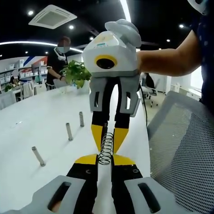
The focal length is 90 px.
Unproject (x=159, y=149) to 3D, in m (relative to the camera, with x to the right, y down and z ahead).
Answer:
(0.155, 0.124, 0.230)

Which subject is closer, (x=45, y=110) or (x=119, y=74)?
(x=119, y=74)

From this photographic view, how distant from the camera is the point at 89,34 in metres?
3.379

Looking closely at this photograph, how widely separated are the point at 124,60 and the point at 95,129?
0.367 feet

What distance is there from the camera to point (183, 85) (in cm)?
279.5

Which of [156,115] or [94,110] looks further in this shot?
[156,115]

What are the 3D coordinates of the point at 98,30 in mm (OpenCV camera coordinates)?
(-372, -3346, 3141)

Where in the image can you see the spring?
(106, 148)

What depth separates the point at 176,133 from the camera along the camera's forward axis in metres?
0.207

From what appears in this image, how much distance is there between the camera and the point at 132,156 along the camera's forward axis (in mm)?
208

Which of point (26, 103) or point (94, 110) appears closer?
point (94, 110)

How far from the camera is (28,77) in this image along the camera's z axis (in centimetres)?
319.8

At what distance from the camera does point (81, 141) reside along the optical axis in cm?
26.3

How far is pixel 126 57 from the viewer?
4.00 inches

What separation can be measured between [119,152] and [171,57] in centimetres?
30.2

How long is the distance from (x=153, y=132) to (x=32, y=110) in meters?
0.701

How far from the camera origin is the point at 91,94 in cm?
16.1

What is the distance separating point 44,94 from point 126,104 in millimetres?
1152
